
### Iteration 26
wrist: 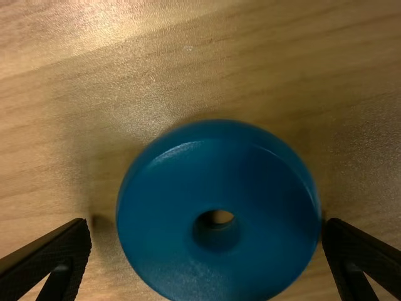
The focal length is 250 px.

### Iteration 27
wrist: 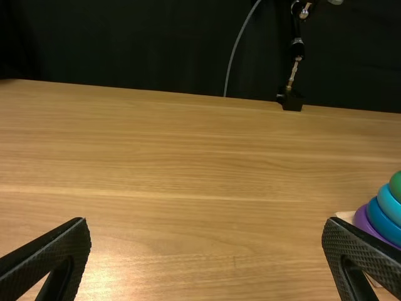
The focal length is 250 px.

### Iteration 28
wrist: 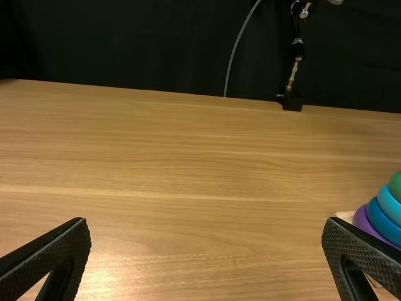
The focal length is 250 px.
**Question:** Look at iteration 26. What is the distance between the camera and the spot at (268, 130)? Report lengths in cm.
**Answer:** 8.6

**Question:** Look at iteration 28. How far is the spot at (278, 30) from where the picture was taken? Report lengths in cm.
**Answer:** 61.1

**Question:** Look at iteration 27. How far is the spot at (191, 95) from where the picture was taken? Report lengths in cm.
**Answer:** 60.4

